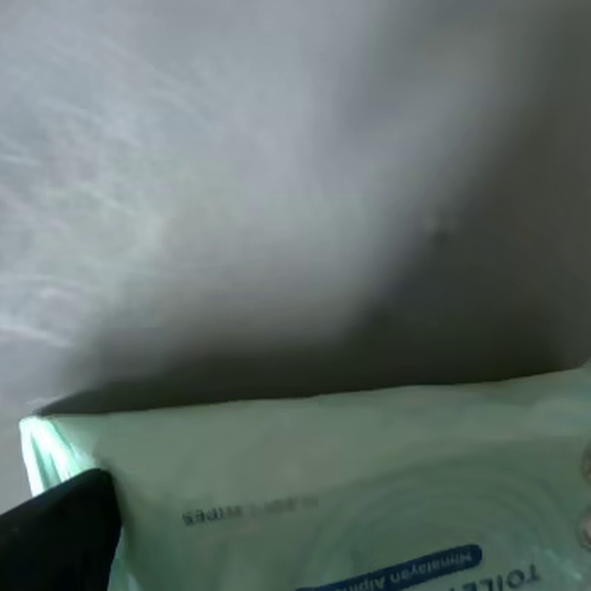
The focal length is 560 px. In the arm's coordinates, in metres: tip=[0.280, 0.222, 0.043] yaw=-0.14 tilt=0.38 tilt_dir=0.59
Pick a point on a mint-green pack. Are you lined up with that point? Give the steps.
Mint-green pack: at (409, 499)
Going straight down, the gripper lands at: (371, 502)
Error right in the picture ≈ 0.006 m
Error up in the picture ≈ 0.000 m
Picture right, in the arm's axes = (cos(yaw), sin(yaw)) = (cos(-0.14), sin(-0.14)) = (0.990, -0.140)
Picture up, in the arm's axes = (-sin(yaw), cos(yaw)) = (0.140, 0.990)
Move = error right · picture right + error up · picture up = 0.006 · (0.990, -0.140) + 0.000 · (0.140, 0.990) = (0.006, -0.001) m
Goal = tip + move = (0.280, 0.222) + (0.006, -0.001) = (0.286, 0.221) m
Length of the move = √(0.006² + (-0.001)²) = 0.006 m
Lined up (within 0.02 m)? 0.006 < 0.02, so yes
